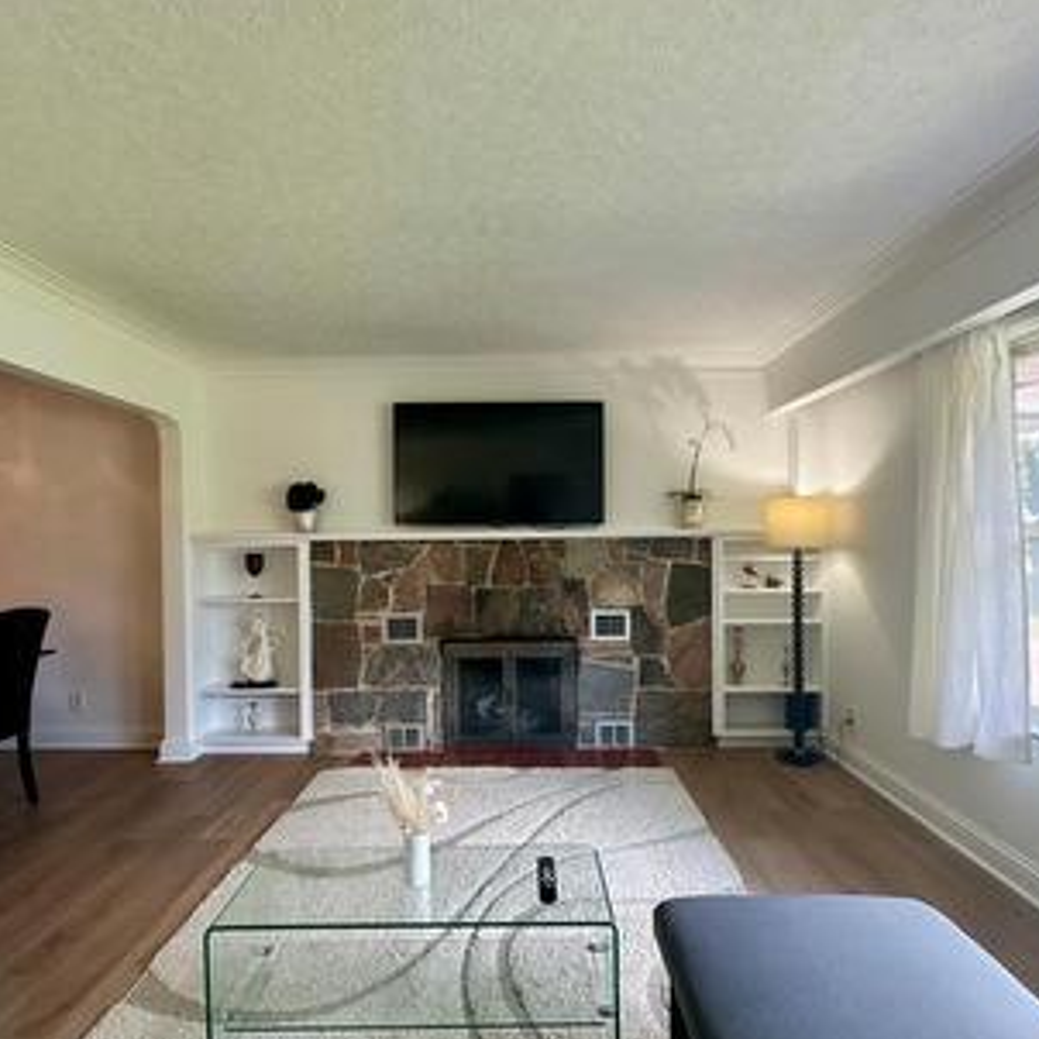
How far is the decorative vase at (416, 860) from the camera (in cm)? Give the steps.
Edge pixels: (418, 831), (418, 890)
Physical size ≈ 15.3 cm
Size in pixels = 890 - 831 = 59 px
Focal length ≈ 760 px
Distance = focal length · physical size / size in pixels = 760 · 15.3 / 59 = 197.1 cm
